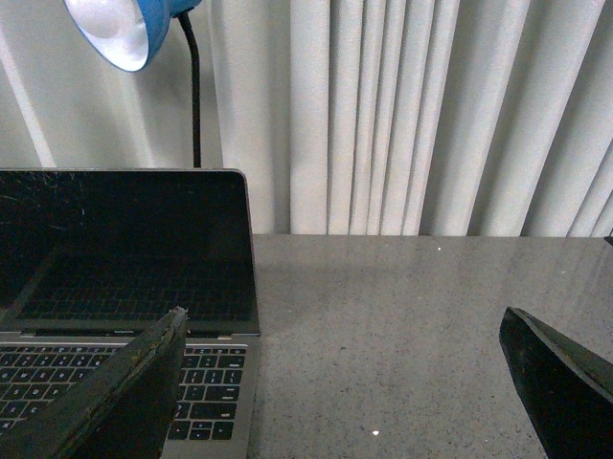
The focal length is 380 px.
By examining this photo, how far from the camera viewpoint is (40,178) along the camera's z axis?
312 mm

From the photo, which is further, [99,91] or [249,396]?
[99,91]

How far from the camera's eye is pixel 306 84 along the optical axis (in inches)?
19.47

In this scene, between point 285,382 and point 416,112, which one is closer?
point 285,382

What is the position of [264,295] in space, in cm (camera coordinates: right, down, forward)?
(-5.5, 8.1, 49.9)

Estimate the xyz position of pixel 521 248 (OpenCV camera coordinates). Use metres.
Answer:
(0.340, 0.022, 0.602)

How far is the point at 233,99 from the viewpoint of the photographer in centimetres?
50.7

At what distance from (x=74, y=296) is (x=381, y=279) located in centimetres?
37.0

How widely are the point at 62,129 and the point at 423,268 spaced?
21.85 inches

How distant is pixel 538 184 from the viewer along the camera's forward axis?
24.09 inches

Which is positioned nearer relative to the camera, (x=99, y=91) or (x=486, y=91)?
(x=486, y=91)

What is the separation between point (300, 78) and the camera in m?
0.495

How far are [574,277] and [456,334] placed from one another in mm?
235

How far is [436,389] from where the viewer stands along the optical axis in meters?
0.377

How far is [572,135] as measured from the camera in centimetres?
54.8

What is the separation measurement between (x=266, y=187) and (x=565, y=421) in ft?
1.779

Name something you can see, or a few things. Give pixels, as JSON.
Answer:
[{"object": "laptop", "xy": [125, 277]}]

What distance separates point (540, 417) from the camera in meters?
0.086
